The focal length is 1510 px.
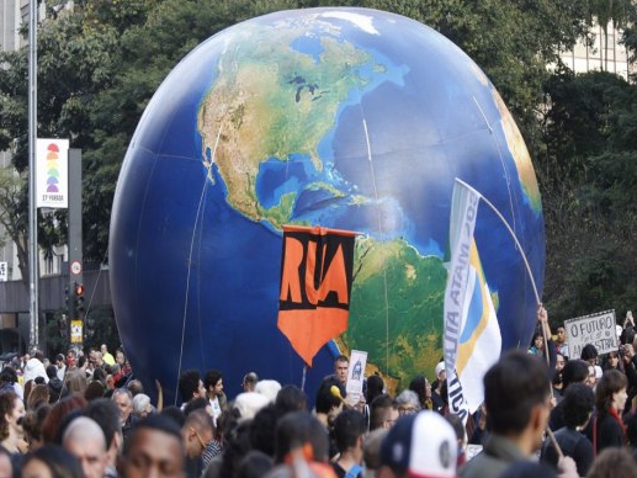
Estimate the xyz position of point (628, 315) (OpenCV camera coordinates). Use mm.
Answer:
(4486, 1113, 21737)

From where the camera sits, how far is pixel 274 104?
14.1 m

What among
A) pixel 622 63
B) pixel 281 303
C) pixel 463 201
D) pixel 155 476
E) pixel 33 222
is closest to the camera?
pixel 155 476

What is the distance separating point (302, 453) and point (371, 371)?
31.8 feet

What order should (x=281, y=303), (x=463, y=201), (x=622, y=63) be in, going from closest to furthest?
(x=463, y=201) → (x=281, y=303) → (x=622, y=63)

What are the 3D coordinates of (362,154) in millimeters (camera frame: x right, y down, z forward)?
(406, -773, 13817)

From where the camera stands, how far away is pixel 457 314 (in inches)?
358

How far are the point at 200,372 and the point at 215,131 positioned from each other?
7.45 feet

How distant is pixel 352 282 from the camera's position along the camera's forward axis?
13.7 meters

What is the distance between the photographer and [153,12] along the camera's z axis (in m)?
41.4

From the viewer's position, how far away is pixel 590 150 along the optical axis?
41810mm

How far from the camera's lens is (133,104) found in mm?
38163

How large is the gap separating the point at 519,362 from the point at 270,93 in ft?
31.5

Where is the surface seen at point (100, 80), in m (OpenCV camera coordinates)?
(-6.45, -4.68, 44.69)

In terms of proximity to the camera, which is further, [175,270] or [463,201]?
[175,270]

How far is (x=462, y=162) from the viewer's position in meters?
14.1

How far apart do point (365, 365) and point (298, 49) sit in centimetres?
320

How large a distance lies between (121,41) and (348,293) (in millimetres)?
30321

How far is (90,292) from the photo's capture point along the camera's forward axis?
49.2 m

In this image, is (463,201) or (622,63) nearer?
(463,201)

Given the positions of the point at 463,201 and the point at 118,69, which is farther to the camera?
the point at 118,69

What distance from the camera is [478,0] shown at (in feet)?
122

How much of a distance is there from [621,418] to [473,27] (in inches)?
1086
